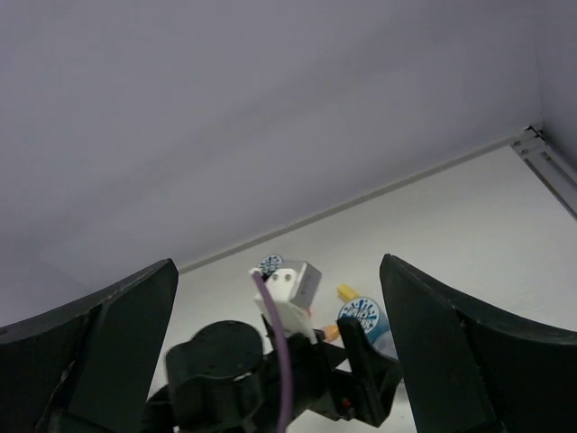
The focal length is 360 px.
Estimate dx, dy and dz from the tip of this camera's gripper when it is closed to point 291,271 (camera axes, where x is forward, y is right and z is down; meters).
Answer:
(0.179, 0.007, 0.028)

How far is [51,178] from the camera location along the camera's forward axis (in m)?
0.759

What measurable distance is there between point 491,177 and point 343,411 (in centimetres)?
49.2

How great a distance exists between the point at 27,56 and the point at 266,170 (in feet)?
1.487

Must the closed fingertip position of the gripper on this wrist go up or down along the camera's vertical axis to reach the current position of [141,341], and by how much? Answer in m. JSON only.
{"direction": "down", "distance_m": 0.020}

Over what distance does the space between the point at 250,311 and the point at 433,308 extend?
24.81 inches

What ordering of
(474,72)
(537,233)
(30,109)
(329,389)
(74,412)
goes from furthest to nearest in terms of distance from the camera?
1. (30,109)
2. (474,72)
3. (537,233)
4. (329,389)
5. (74,412)

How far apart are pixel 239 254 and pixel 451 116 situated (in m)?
0.532

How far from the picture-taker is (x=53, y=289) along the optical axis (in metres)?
0.939

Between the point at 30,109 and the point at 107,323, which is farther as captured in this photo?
the point at 30,109

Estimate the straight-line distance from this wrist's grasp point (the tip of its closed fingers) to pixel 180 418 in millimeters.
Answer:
162

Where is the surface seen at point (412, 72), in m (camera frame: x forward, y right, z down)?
(0.607, 0.210, -0.252)

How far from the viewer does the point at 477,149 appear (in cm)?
69.7

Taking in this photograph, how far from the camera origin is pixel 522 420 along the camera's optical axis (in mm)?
63

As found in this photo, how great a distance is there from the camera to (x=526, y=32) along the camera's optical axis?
562 millimetres

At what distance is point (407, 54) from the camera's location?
58.7cm

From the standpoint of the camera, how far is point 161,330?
131 mm

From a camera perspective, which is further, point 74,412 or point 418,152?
point 418,152

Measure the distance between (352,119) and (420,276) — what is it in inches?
23.39

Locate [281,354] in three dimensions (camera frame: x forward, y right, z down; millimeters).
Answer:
(299, -7, 114)

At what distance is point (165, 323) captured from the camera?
13.6 cm

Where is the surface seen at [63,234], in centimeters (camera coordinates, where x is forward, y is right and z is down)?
(87.6, -56.3, 3.9)

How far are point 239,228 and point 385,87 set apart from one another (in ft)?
1.483

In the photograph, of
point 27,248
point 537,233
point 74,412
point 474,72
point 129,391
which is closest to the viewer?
point 74,412

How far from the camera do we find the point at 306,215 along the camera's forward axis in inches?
32.67

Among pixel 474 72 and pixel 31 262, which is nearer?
pixel 474 72

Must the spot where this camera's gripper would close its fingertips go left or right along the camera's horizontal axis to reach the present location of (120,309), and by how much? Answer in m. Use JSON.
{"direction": "left", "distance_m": 0.043}
